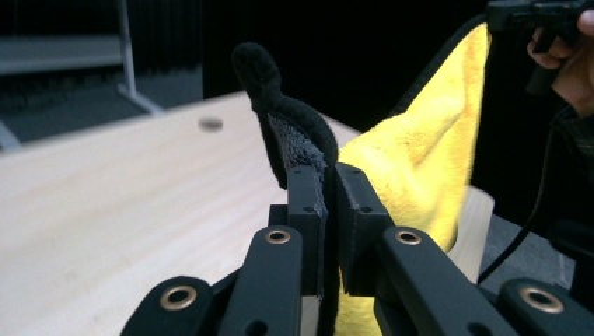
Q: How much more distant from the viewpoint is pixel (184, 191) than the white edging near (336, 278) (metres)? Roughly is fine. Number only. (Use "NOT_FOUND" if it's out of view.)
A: NOT_FOUND
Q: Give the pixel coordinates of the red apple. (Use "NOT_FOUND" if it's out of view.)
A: NOT_FOUND
